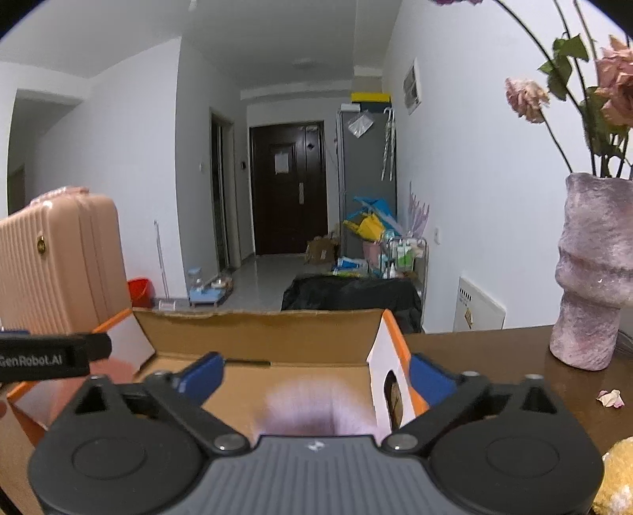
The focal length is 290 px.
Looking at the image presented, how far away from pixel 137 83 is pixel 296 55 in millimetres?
1861

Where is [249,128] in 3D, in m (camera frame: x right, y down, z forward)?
(-1.090, -2.503, 4.136)

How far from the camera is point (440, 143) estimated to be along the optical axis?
1365 mm

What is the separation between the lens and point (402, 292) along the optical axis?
987mm

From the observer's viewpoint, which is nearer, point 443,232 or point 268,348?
point 268,348

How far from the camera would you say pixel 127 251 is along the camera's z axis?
98.29 inches

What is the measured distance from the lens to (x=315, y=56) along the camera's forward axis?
2783mm

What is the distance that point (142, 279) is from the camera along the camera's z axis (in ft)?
8.26

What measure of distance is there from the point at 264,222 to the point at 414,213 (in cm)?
301.0

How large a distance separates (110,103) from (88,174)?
79.6cm

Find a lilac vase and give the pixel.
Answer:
[593, 273]

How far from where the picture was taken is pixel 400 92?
6.651 ft

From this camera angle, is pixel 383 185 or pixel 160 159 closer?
pixel 160 159

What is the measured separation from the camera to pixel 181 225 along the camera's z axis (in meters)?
2.48

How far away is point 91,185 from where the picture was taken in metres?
2.30

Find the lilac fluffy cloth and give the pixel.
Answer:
(312, 410)

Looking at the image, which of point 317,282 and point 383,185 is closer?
point 317,282

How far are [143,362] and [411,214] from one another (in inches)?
83.60

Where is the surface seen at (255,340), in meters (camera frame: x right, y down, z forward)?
(-0.072, 0.064, 0.333)

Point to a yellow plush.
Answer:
(617, 475)
